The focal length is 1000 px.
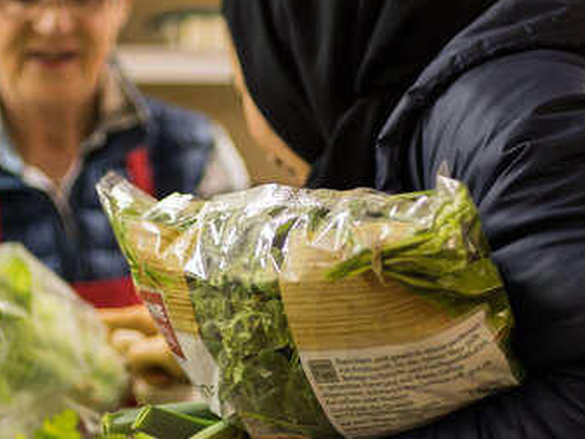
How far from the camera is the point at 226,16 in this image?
1024 millimetres

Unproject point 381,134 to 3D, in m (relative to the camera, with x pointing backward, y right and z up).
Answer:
(-0.80, 0.07, 0.07)

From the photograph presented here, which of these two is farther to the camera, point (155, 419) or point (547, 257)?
point (155, 419)

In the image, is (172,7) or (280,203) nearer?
(280,203)

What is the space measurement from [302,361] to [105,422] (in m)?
0.26

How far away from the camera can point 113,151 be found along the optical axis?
1596 mm

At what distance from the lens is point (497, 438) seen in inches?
25.8

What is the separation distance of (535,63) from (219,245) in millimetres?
250

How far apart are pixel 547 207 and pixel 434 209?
0.23ft

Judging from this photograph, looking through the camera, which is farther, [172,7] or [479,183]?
[172,7]

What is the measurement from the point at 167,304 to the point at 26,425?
0.43 metres

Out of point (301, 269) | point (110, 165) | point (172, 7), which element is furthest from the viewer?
point (172, 7)

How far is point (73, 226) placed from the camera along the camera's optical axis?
154 centimetres

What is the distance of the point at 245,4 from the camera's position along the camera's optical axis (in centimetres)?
97

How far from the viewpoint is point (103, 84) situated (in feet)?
5.43

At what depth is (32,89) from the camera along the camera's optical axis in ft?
5.01

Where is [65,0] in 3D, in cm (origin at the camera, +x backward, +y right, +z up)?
(-148, -34, 33)

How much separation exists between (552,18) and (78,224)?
38.8 inches

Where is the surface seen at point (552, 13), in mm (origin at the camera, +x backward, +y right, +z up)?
(-722, 182, 146)

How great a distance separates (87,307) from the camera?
1.15 m

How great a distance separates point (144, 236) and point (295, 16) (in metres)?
0.30

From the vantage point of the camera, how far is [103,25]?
153cm

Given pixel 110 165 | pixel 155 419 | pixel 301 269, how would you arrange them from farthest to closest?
pixel 110 165 > pixel 155 419 > pixel 301 269
